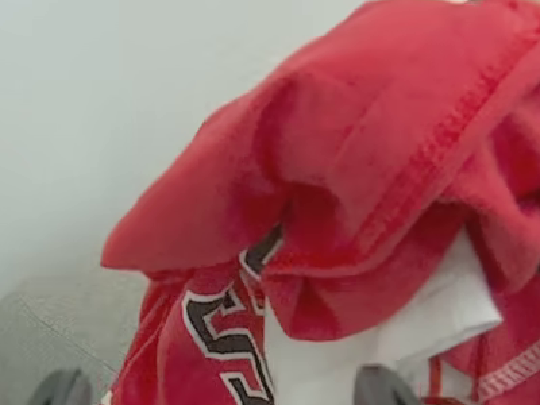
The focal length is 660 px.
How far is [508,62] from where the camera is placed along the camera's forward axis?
15.6 centimetres

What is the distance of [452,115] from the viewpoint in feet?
0.48

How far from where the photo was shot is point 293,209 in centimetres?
16.8

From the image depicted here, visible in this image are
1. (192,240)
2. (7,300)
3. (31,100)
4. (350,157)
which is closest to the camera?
(350,157)

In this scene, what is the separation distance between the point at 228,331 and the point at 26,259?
0.71m

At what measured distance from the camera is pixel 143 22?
2.819ft

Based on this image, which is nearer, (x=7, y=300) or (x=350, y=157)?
(x=350, y=157)

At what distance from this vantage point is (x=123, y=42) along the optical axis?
84.3 cm

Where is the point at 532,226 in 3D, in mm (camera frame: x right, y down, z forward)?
(60, 6, 159)

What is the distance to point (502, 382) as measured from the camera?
186mm

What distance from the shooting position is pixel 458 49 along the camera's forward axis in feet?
0.52

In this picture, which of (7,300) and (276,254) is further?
(7,300)

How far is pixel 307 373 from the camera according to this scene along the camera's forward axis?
169mm

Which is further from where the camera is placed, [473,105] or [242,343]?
[242,343]

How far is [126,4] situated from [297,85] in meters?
0.72

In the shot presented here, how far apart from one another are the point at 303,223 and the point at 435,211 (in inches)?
1.21

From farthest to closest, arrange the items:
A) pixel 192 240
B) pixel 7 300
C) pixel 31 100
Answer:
pixel 31 100 → pixel 7 300 → pixel 192 240

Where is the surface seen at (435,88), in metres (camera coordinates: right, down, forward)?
(0.035, -0.023, 0.150)

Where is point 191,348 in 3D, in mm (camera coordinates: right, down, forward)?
(-23, 43, 189)

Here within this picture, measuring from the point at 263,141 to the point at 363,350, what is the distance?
5.8 centimetres

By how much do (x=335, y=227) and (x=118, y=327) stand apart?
37.3cm

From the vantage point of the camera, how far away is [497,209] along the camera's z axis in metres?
0.15

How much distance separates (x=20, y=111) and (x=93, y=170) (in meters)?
0.15
